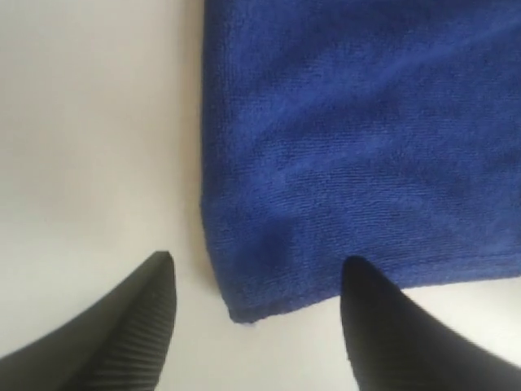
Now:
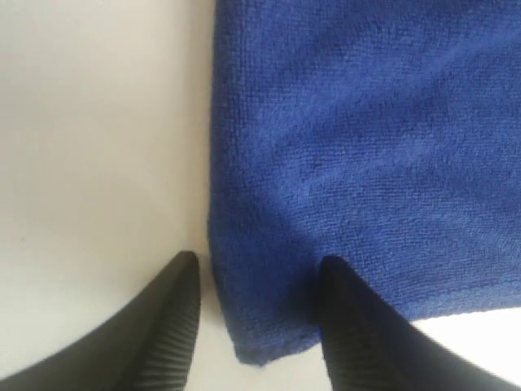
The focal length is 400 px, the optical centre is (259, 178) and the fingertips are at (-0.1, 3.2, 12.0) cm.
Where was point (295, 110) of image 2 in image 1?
[271, 111]
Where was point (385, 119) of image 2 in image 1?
[346, 118]
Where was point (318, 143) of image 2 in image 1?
[291, 138]
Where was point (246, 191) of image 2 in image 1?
[232, 177]
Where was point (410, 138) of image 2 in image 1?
[367, 133]
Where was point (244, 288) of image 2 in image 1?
[234, 259]
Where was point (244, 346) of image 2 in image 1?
[236, 307]
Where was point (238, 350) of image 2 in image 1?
[231, 311]
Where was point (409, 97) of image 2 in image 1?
[366, 100]
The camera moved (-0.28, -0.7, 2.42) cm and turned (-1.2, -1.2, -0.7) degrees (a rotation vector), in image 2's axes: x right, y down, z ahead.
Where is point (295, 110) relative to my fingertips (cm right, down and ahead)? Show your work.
Same point in image 1: (271, 111)
Lens distortion: small
Without the rotation = (271, 111) rotated by (1.2, 1.2, 0.7) degrees = (280, 102)
Shift in x = 280 - 295 = -15 px
Pixels from centre = 280 - 259 = 21 px
Depth = (focal length * move right - pixels from centre * move ahead) / shift = (400 * (-0.28) - 21 * 2.42) / (-15) = (-112 - 50.82) / (-15) = -162.82 / (-15) = 10.9 cm
Right of the camera = (x - centre x) * depth / focal length = (295 - 259) * 10.9 / 400 = 1.0 cm
Down from the camera = (y - centre y) * depth / focal length = (110 - 178) * 10.9 / 400 = -1.9 cm
Offset = (right, down, depth) - fingertips = (1.0, -1.9, 10.9) - (-0.1, 3.2, 12.0) = (1.1, -5.1, -1.1) cm
Would closing now pinch that exact spot? no
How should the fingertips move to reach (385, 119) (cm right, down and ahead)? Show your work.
Same point in image 1: (346, 118)
Lens distortion: small
Without the rotation = (346, 118) rotated by (1.2, 1.2, 0.7) degrees = (356, 110)
Shift in x = 356 - 385 = -29 px
Pixels from centre = 356 - 259 = 97 px
Depth = (focal length * move right - pixels from centre * move ahead) / shift = (400 * (-0.28) - 97 * 2.42) / (-29) = (-112 - 234.74) / (-29) = -346.74 / (-29) = 12.0 cm
Right of the camera = (x - centre x) * depth / focal length = (385 - 259) * 12.0 / 400 = 3.8 cm
Down from the camera = (y - centre y) * depth / focal length = (119 - 178) * 12.0 / 400 = -1.8 cm
Offset = (right, down, depth) - fingertips = (3.8, -1.8, 12.0) - (-0.1, 3.2, 12.0) = (3.9, -5.0, 0.0) cm
Would closing now pinch that exact spot? no
